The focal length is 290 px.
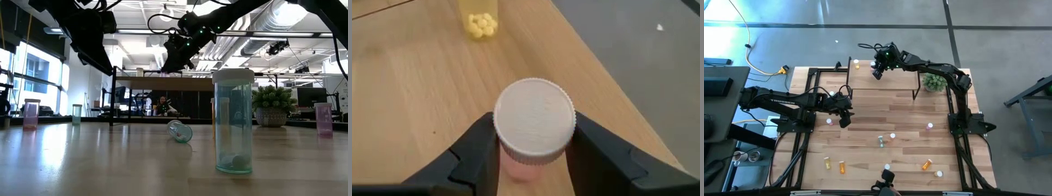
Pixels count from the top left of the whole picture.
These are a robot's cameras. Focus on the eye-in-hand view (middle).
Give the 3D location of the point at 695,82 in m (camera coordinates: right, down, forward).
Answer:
(0.769, -0.075, 1.360)

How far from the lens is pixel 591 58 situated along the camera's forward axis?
18.3cm

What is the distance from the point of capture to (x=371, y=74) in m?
0.17

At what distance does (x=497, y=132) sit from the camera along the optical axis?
91mm

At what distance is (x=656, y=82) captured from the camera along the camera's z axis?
135.3cm

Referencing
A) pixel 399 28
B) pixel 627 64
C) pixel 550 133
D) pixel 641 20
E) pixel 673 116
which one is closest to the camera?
pixel 550 133

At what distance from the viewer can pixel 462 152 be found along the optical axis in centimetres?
7.3

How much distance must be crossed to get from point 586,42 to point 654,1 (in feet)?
1.66

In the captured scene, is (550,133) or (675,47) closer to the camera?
(550,133)

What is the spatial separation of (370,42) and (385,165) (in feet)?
0.28

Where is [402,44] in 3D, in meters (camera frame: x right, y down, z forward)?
(-0.081, -0.035, 0.182)

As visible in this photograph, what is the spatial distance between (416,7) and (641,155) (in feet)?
0.59

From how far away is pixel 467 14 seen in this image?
0.17m

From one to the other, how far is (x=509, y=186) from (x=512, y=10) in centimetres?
11.8

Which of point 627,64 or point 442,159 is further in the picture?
point 627,64

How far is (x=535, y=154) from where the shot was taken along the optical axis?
0.09 m

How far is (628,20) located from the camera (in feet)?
5.01
